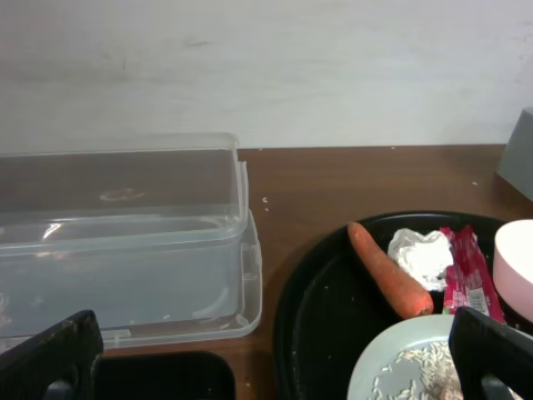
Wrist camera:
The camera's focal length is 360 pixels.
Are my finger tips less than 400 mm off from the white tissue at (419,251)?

Yes.

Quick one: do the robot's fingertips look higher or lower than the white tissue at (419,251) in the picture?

Lower.

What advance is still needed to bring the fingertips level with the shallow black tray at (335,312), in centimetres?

17.0

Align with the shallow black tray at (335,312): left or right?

right

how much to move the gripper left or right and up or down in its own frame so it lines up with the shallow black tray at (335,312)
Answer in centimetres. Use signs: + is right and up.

(4.9, -15.5)

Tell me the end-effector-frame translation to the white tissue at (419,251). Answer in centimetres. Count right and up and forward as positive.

(13.2, -12.2, 21.6)

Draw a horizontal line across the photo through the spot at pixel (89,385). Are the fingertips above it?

Yes.

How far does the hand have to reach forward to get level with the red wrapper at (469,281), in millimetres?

198

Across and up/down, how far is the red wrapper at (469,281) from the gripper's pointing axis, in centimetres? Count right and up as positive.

(17.7, -14.4)

